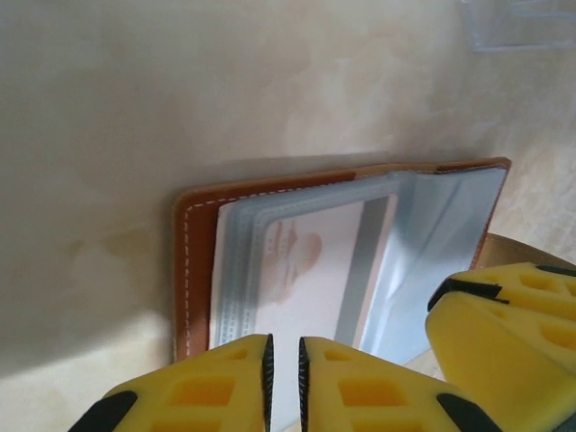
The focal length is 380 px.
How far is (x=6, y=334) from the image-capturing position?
0.247 feet

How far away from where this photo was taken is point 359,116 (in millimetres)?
114

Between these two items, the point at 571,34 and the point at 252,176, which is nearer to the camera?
the point at 252,176

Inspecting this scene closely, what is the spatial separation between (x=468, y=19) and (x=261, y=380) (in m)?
0.130

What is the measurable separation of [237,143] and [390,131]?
58 mm

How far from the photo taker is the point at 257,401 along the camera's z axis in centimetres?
6.5

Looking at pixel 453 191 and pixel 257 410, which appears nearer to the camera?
pixel 257 410

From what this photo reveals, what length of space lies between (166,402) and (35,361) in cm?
4.1

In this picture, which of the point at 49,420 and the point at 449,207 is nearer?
the point at 49,420

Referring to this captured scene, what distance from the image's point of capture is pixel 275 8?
83 millimetres

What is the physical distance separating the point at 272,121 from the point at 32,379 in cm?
8.1

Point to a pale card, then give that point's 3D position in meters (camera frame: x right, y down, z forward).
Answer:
[305,256], at (0.005, 0.012, 0.116)

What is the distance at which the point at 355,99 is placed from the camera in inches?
4.32

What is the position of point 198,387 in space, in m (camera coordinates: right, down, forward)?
(-0.017, 0.032, 0.070)

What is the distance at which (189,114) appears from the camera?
81mm

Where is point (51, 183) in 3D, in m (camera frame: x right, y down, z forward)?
(-0.044, -0.006, 0.070)

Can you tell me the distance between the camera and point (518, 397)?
8.7 centimetres

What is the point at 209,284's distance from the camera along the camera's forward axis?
3.84 inches
